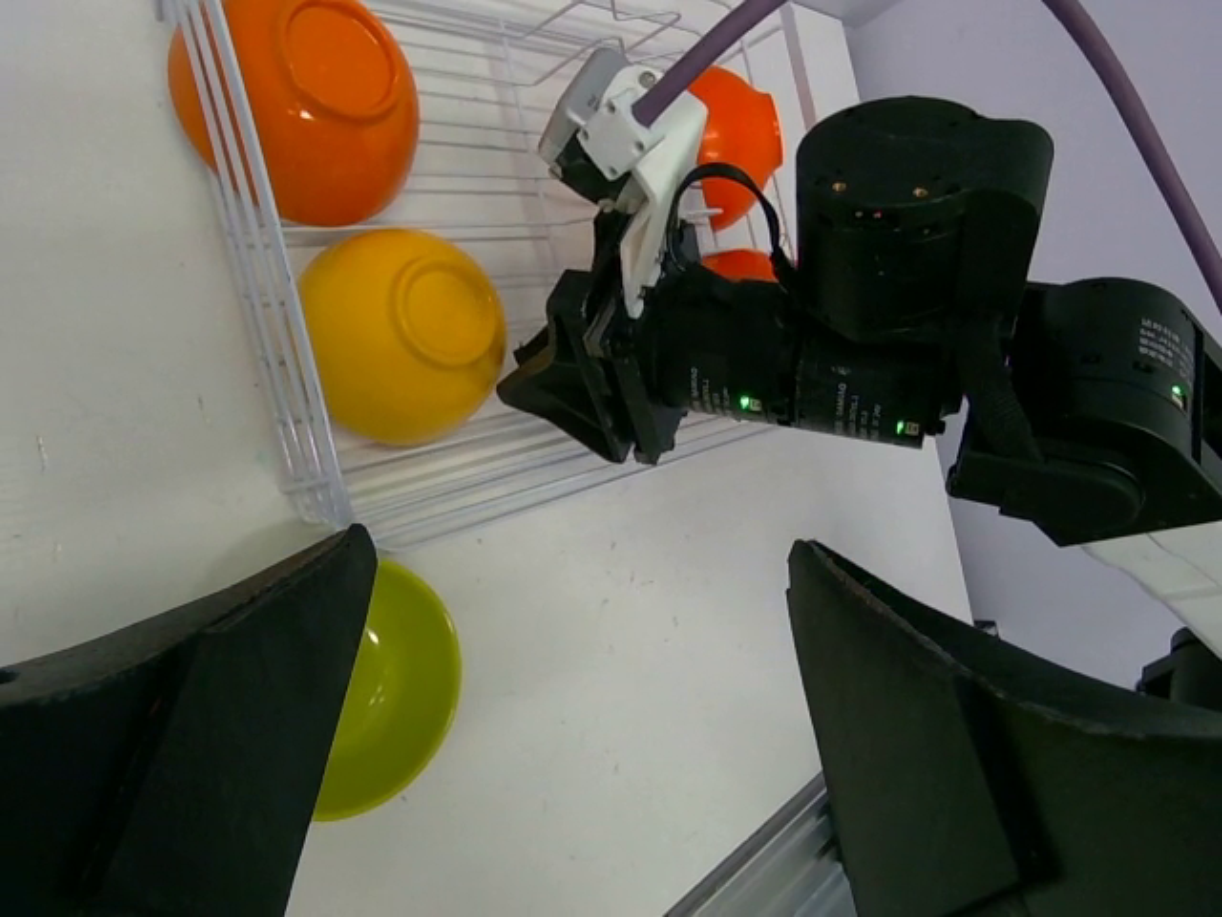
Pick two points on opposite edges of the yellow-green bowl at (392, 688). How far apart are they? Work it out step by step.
Real size ≈ 10.2 cm
Edge pixels: (372, 809), (430, 587)
Size in pixels = √((430 - 372)² + (809 - 587)²) = 229 px
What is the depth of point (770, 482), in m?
0.632
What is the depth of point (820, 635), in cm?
12.6
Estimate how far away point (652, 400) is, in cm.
30.7
